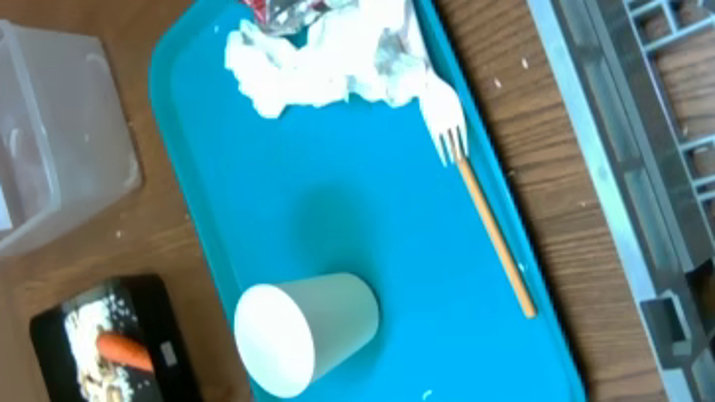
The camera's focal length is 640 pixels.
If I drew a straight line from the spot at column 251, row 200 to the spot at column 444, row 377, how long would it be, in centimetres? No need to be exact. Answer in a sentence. The direct distance between the spot at column 251, row 200 and the spot at column 444, row 377 works out to 22cm.
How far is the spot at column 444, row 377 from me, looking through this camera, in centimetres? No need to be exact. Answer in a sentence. The camera sees the spot at column 444, row 377 at a depth of 44cm.
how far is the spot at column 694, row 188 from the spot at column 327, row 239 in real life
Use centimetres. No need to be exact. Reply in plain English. Straight-line distance, the spot at column 327, row 239 to the spot at column 694, row 188: 27cm.
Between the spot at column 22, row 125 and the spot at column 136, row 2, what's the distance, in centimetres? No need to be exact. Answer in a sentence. A string stretched from the spot at column 22, row 125 to the spot at column 136, row 2 would measure 30cm.
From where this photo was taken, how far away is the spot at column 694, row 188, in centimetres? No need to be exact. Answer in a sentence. The spot at column 694, row 188 sits 31cm from the camera.
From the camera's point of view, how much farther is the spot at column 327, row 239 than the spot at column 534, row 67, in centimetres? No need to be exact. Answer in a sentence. The depth of the spot at column 327, row 239 exceeds that of the spot at column 534, row 67 by 12cm.
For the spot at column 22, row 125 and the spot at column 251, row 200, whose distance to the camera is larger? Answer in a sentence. Depth comparison of the spot at column 22, row 125 and the spot at column 251, row 200: the farther is the spot at column 22, row 125.
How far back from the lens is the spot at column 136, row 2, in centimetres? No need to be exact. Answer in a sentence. By my estimate, the spot at column 136, row 2 is 62cm from the camera.
